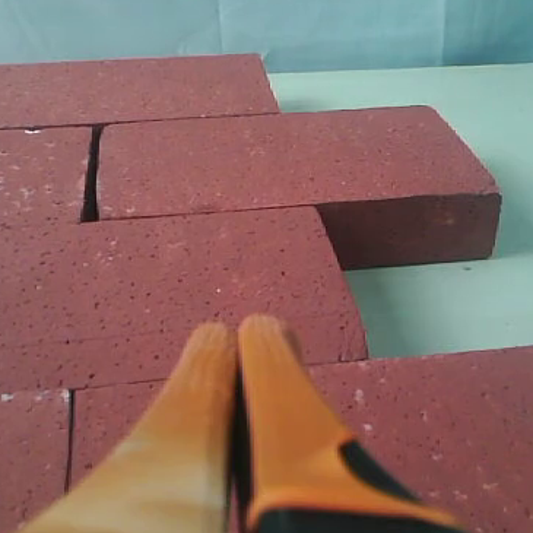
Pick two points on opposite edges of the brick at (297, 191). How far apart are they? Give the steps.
Physical size ≈ 22.8 cm
Edges: (100, 204), (492, 180)
Size in the image = √((492 - 100)² + (204 - 180)²) = 393 px
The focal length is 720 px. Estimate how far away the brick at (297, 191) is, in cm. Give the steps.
Distance = focal length × physical size / size in the image = 720 × 22.8 / 393 = 41.8 cm
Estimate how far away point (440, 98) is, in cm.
64.1
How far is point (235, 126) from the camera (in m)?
0.486
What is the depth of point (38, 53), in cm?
68.7
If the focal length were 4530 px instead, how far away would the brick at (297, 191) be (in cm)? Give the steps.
Distance = focal length × physical size / size in the image = 4530 × 22.8 / 393 = 262.8 cm
